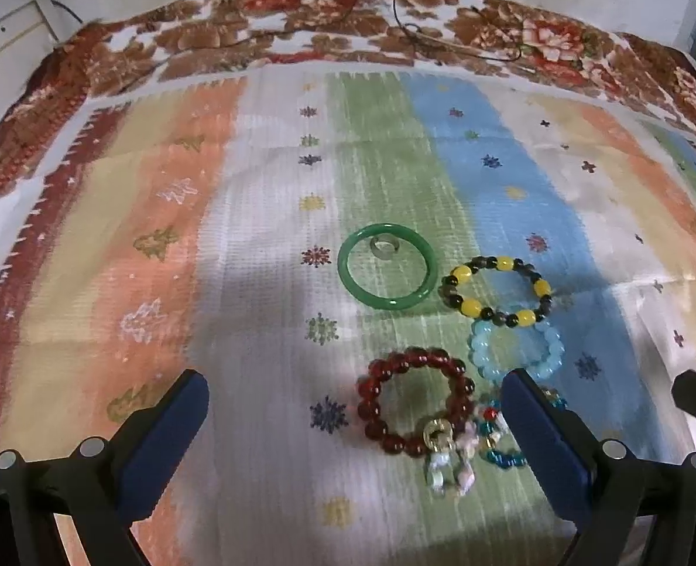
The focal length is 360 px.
From where the picture was taken, point (243, 0) is about 642 mm away.
Point (590, 254) is at a depth of 282 mm.
Point (288, 343) sits 231 mm from the camera.
The estimated distance from point (495, 47) to point (351, 355) is 737 mm.
Relative to the camera, point (168, 39) is deeper than point (351, 355) by 321 mm.
Between point (572, 150) and point (495, 47), the nearer to the camera turns out to be point (572, 150).
The estimated distance from point (288, 343) to point (590, 254) is 279 mm.
